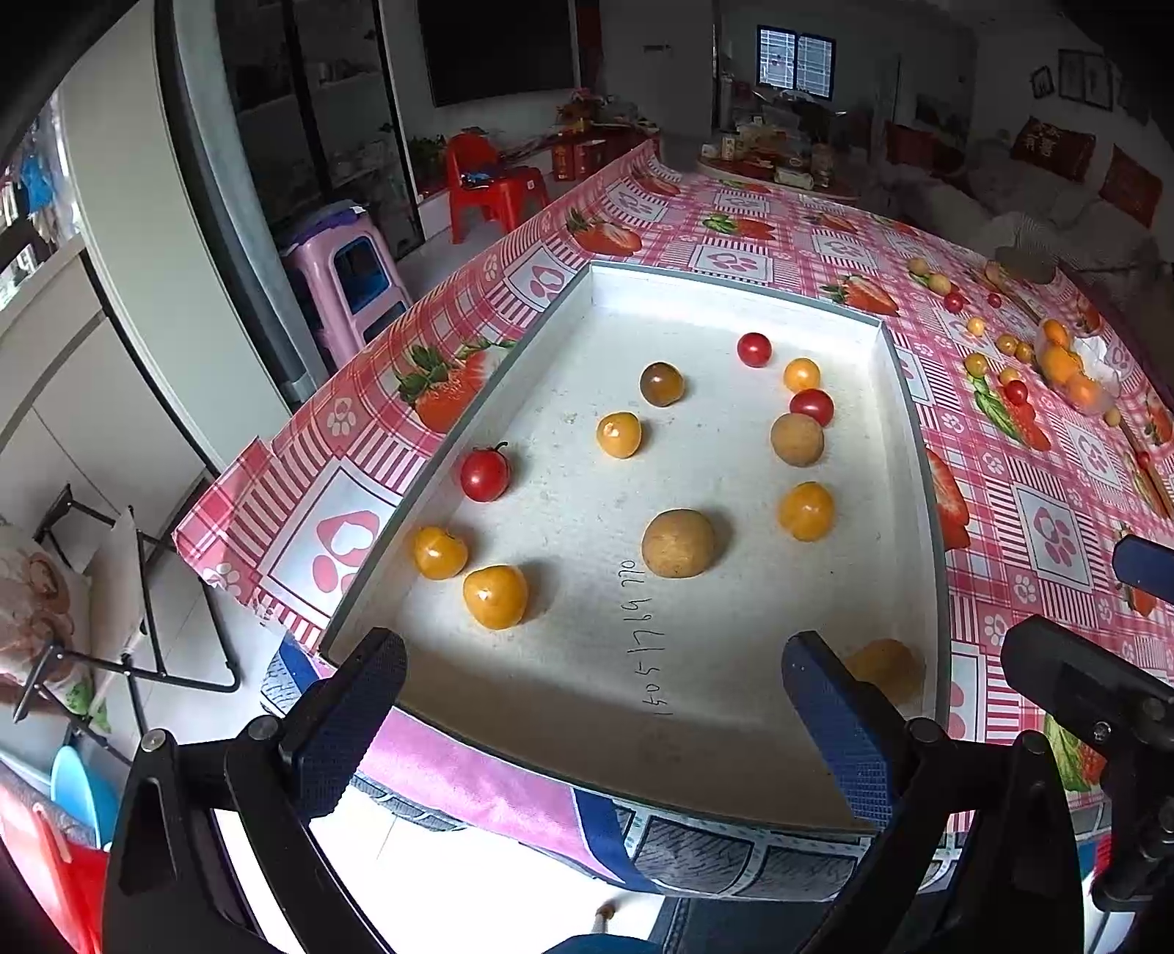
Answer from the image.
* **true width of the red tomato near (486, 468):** 0.9in.
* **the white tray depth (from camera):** 5.9in.
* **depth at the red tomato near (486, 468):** 7.5in.
